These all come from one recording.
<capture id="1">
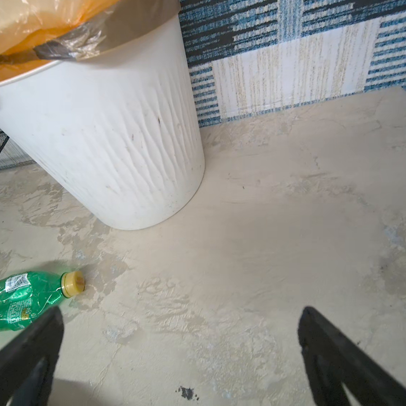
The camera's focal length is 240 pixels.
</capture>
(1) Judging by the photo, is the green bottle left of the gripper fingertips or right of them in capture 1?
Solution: left
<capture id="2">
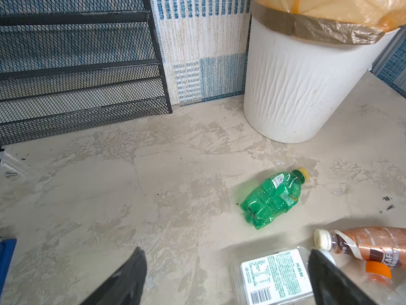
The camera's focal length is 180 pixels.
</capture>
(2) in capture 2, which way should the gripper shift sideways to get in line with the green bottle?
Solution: right
